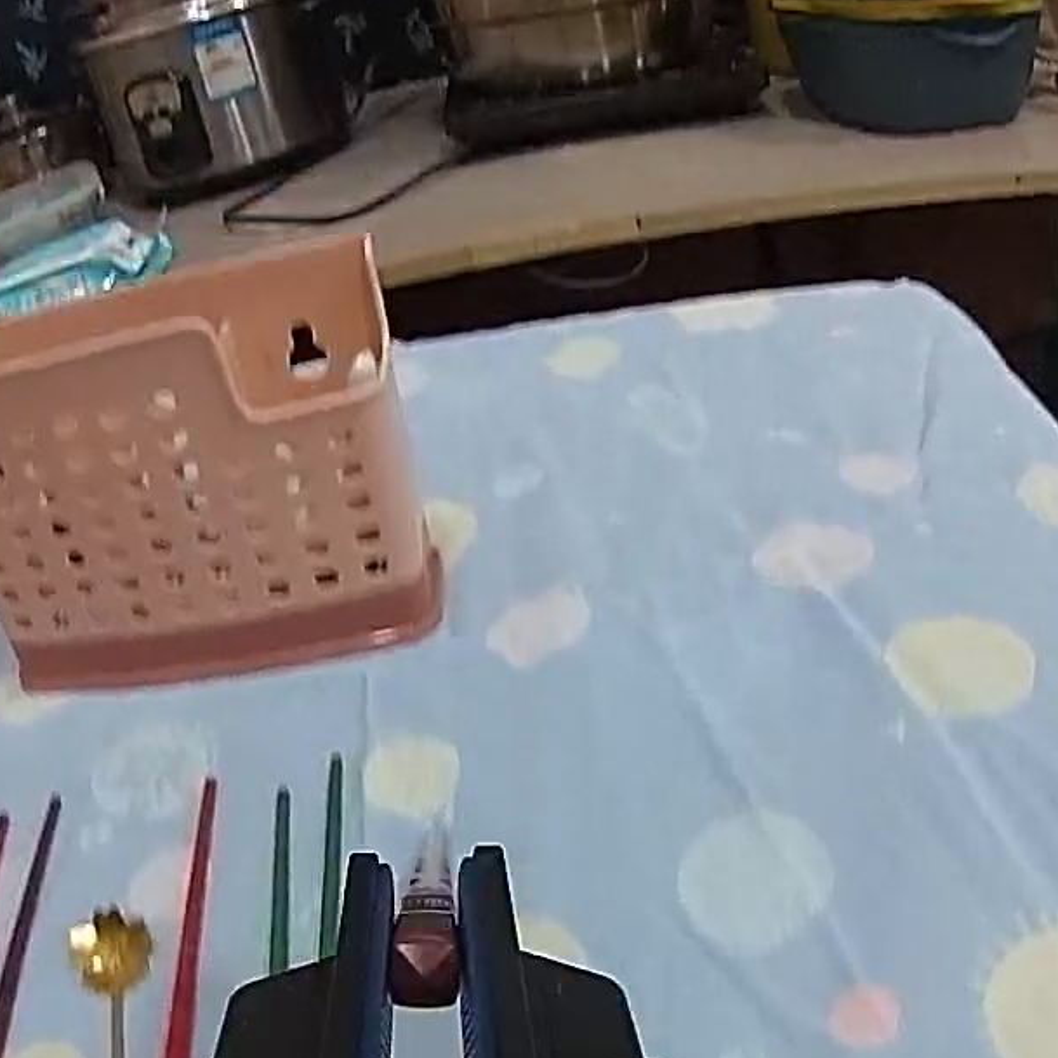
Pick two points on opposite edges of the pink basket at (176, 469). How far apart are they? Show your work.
True span ≈ 15.8 cm
Opposite edges: (126, 291), (208, 675)
Apparent span = √((208 − 126)² + (675 − 291)²) = 393 px
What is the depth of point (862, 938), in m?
0.272
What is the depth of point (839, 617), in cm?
37.3
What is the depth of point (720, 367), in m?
0.538
